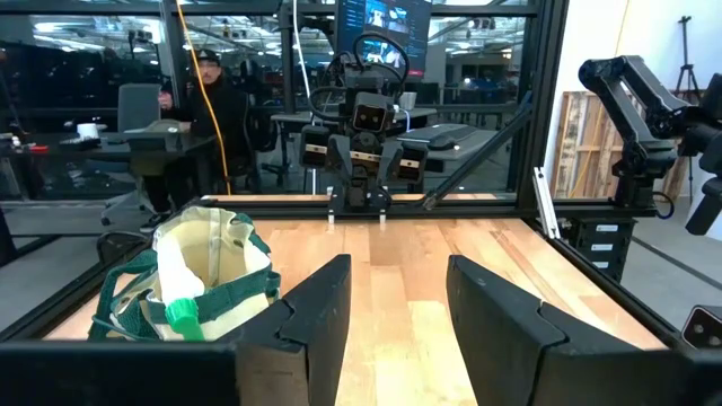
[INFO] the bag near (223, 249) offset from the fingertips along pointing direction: 11 inches
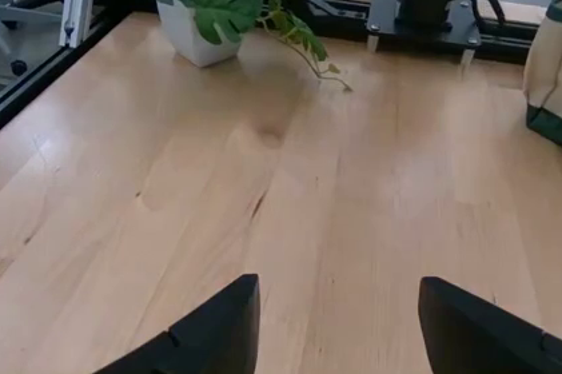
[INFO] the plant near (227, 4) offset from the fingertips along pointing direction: 11 inches
